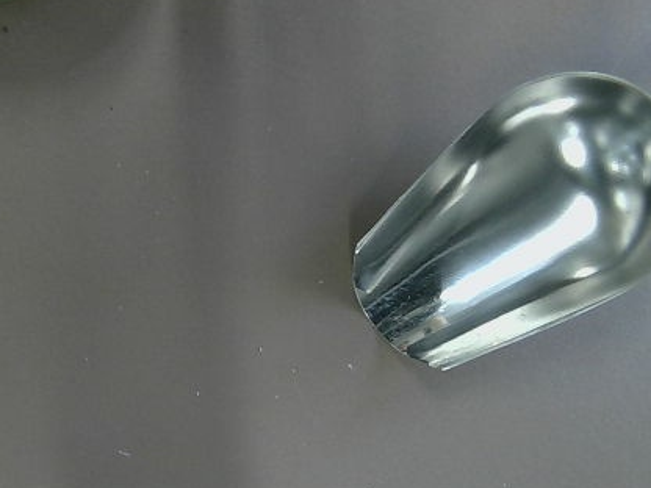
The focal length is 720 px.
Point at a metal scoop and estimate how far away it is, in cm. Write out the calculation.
Pixel: (528, 219)
Edge pixels: (531, 82), (627, 290)
Apparent size = sqrt((627 - 531)^2 + (290 - 82)^2) = 229 px
Physical size: about 9.7 cm
Distance = focal length * physical size / apparent size = 720 * 9.7 / 229 = 30.5 cm
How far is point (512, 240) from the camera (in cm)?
32.0
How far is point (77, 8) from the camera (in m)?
0.350
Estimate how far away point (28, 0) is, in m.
0.351
